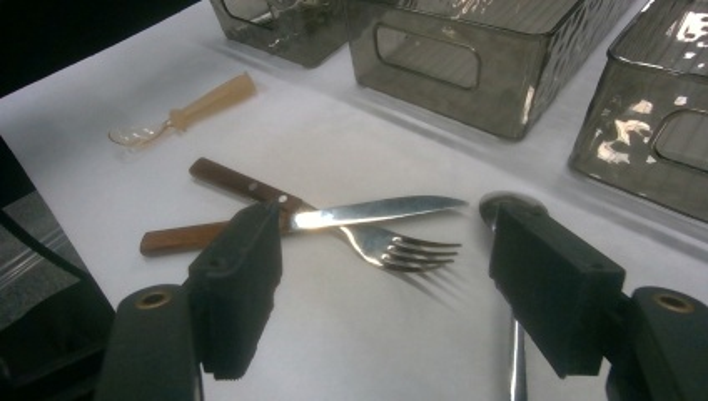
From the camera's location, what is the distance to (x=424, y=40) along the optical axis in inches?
9.24

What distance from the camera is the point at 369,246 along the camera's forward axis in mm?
211

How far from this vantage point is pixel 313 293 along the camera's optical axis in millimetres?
200

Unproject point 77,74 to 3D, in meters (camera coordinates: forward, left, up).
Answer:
(0.414, 0.318, 0.145)

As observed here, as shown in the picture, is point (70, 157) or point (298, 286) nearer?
point (298, 286)

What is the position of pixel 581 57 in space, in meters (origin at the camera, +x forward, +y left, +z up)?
(0.271, -0.172, 0.107)

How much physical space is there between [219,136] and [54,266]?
3.685 ft

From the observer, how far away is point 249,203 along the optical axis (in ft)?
0.822

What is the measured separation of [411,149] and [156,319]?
0.219 m

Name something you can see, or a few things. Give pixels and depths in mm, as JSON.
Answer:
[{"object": "knife", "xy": [334, 214], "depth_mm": 222}, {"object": "fork", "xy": [379, 244], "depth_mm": 210}]

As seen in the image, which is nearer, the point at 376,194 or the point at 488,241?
the point at 488,241

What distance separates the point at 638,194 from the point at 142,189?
0.329 m

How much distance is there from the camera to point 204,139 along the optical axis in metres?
0.303

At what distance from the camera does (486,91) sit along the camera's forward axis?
0.230 m

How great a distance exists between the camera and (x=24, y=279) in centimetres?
105.8

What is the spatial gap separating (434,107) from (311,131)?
97 mm

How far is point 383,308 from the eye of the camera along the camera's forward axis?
0.189m
